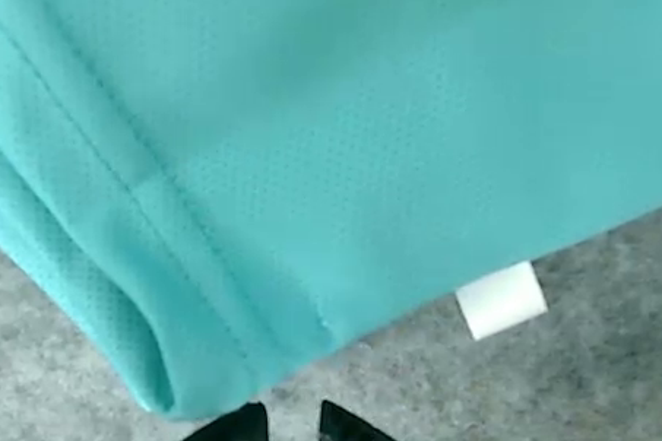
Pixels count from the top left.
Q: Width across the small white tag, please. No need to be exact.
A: 15 mm.
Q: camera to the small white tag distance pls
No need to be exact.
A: 126 mm.
